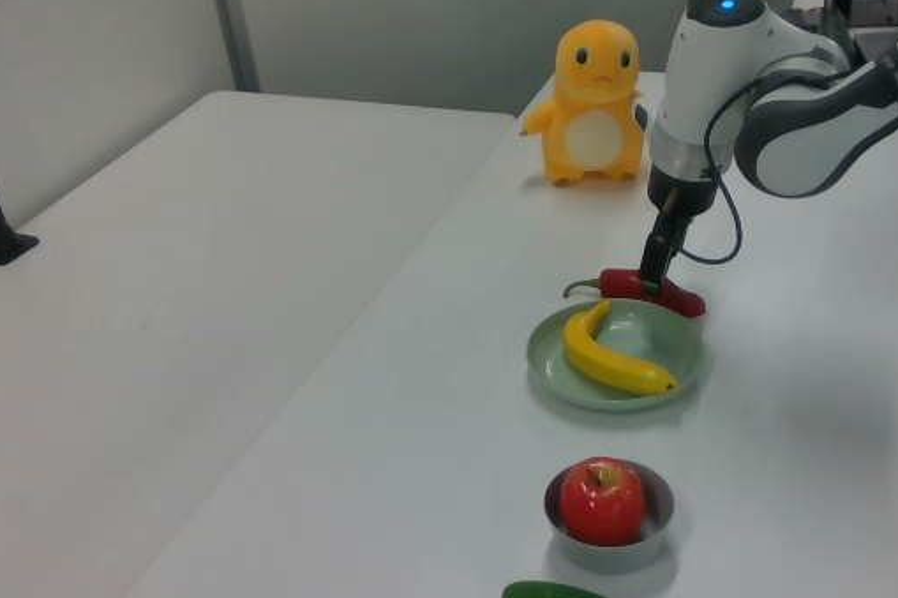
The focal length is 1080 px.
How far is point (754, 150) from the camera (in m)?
0.982
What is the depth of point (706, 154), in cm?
108.9
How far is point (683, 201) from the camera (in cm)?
114.5
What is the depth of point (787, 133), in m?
0.959
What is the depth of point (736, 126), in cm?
108.1
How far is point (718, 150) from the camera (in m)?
1.090
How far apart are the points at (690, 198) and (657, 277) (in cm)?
9.7
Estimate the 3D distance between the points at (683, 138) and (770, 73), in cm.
10.8
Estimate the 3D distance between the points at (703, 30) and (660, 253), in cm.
25.2
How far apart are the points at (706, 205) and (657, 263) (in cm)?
8.1
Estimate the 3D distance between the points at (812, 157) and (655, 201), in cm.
23.2
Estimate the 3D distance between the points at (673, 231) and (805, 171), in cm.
22.1
